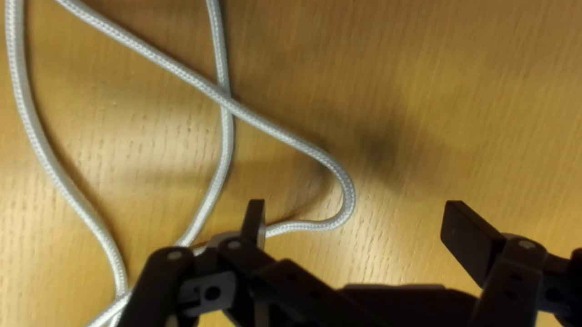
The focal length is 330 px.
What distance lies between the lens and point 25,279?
0.179 meters

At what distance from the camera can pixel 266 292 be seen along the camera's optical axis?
9.0 centimetres

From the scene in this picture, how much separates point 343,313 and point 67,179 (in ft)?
0.522

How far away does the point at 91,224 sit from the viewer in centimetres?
17.4

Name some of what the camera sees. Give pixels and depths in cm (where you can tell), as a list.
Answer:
- rope (348, 195)
- table (477, 113): 18.8 cm

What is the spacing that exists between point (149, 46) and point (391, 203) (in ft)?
0.499

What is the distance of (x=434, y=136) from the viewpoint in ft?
0.616

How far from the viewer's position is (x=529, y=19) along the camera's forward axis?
0.179 metres

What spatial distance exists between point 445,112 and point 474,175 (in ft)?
0.142

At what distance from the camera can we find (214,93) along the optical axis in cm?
16.5

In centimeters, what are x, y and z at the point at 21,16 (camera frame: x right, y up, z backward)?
(-12.2, 6.7, -15.1)

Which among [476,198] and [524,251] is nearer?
[524,251]

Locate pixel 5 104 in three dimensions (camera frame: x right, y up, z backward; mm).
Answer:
(-136, 29, -158)

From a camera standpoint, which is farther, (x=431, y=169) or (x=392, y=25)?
(x=431, y=169)

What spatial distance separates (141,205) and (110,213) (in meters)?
0.017

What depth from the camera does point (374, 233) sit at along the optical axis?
0.198 metres

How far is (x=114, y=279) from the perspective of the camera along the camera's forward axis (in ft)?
0.607

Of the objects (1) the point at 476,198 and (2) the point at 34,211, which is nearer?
(2) the point at 34,211
